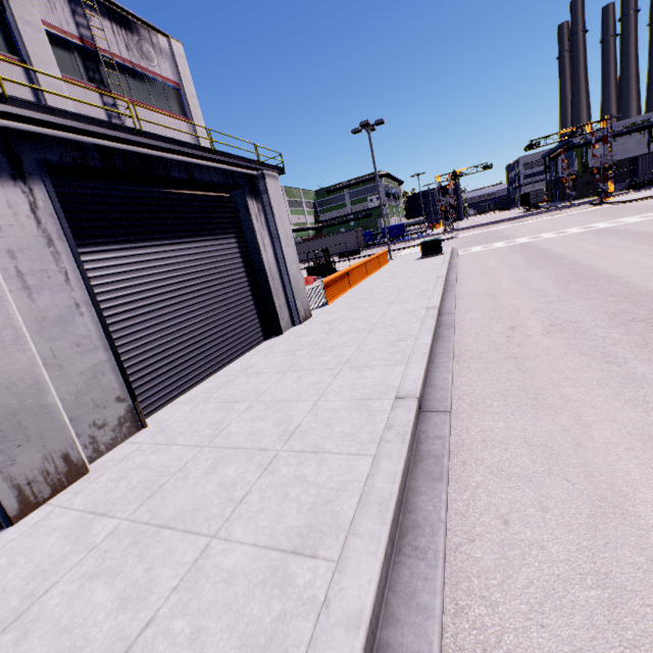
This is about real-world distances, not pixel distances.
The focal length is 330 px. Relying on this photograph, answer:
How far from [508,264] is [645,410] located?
39.5 feet

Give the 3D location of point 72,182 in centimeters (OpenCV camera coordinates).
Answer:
(-423, -241, 545)

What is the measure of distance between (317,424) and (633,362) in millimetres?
4639

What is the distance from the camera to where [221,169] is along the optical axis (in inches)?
330

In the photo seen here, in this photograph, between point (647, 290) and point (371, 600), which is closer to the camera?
point (371, 600)

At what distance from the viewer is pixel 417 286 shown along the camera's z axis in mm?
12805

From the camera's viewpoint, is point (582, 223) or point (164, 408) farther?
point (582, 223)

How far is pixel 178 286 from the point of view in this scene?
7.08 meters

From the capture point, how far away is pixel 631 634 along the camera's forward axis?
195cm

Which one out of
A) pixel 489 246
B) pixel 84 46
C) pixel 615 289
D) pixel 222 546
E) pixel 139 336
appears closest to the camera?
pixel 222 546

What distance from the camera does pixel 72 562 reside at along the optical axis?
3107 mm

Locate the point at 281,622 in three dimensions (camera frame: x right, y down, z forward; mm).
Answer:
(-304, 1986, 2188)

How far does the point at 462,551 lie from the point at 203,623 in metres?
2.02

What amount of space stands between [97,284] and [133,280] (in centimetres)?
67

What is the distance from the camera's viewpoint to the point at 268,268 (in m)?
9.87

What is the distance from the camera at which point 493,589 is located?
2336 mm

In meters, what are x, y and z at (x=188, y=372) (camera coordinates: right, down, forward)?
(-2.99, 1.01, 7.07)

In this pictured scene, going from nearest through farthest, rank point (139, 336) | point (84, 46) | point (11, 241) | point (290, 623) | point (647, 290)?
point (290, 623) → point (11, 241) → point (139, 336) → point (647, 290) → point (84, 46)

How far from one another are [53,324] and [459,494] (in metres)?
5.63

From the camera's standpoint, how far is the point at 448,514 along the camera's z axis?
9.85ft

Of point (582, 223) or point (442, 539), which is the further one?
point (582, 223)

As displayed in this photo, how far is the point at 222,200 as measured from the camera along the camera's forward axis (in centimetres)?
875

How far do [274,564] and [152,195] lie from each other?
6974mm
